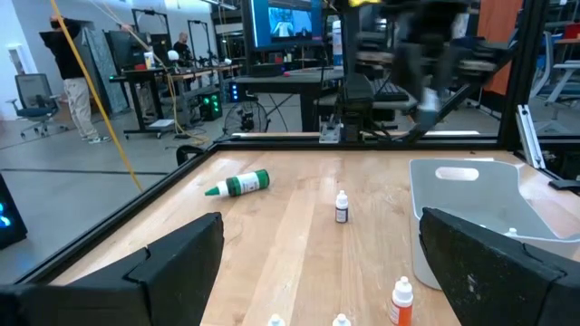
To aim the arm at the small orange bottle at 401,302, jog it 8.7 cm right and 14.7 cm down.
The left-right offset of the green bottle at 248,182 with respect to the end effector is 9.3 cm left.
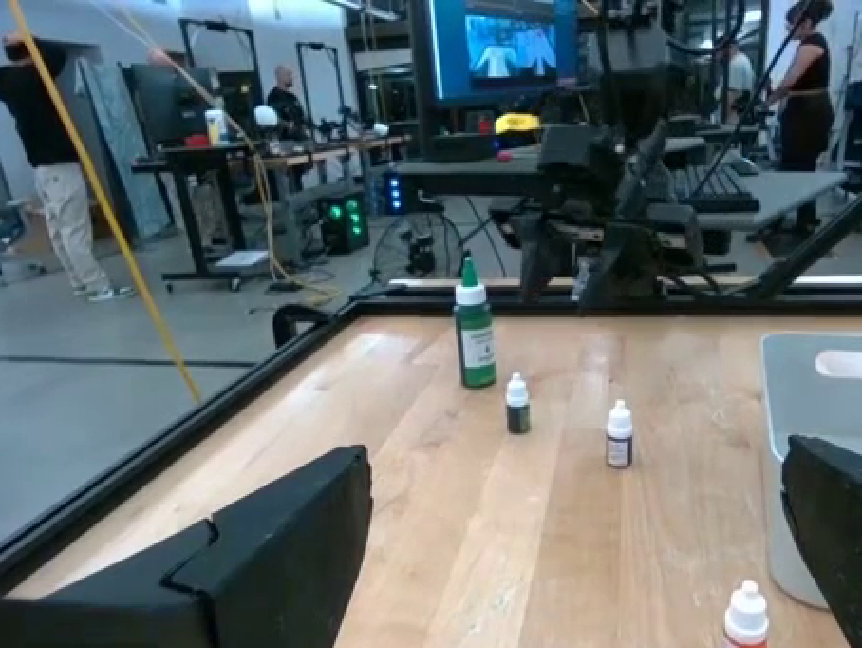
To aim the arm at the small orange bottle at 745,633, jog it 8.7 cm right and 14.7 cm down.
The left-right offset of the green bottle at 475,322 with respect to the end effector is 4.8 cm left.
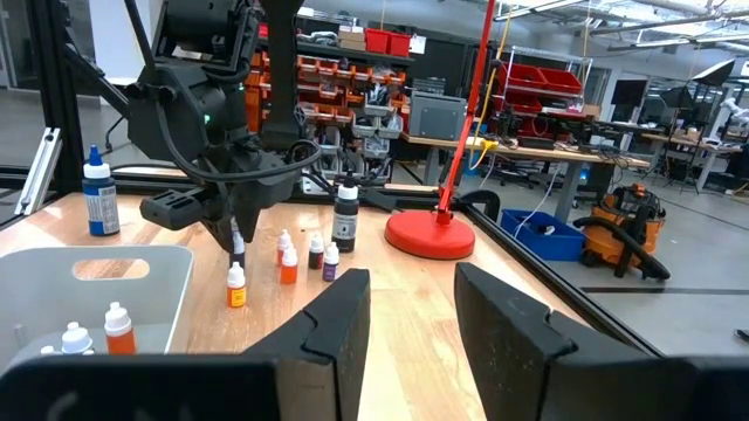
To aim the arm at the small orange bottle at 235,281, jog it 15.4 cm left and 14.3 cm down.
The left-right offset of the small vial at 289,263 with respect to the end effector is 11.3 cm left.
